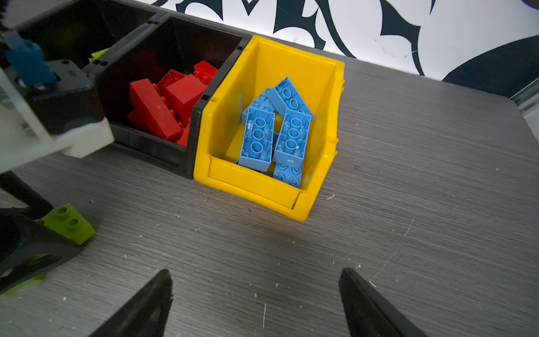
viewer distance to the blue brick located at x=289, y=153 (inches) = 7.9
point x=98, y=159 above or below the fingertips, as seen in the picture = above
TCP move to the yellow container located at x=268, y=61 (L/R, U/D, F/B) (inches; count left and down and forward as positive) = [-0.7, -3.8, 8.7]
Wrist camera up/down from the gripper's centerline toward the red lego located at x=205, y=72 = up
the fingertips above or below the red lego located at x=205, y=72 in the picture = below
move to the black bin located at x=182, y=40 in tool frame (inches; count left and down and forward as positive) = [4.1, -4.8, 10.2]
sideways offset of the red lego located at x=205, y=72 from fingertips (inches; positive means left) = 2.9
